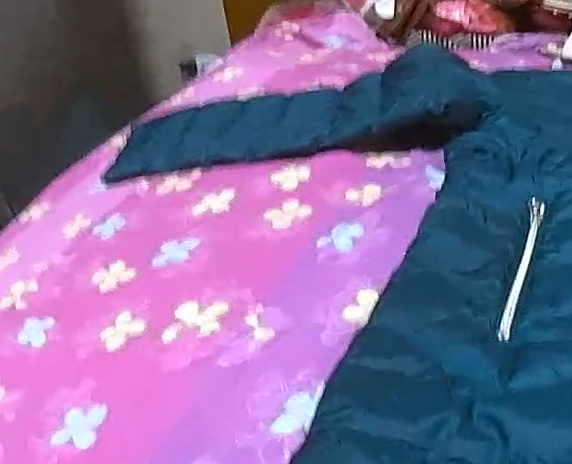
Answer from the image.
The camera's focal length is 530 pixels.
- If I'm looking through this camera, how far away is the point at 275,96?
a) 28cm
b) 19cm
c) 43cm
d) 64cm
- d
- Farther one, the point at 520,414 or the point at 490,83?
a) the point at 520,414
b) the point at 490,83
- b
- Estimate, in the real 3D scene, the distance from the point at 490,83 to the point at 275,96.
a) 25cm
b) 48cm
- a
- Which has more distance from the camera: the point at 71,35 or the point at 310,158?
a) the point at 71,35
b) the point at 310,158
- a
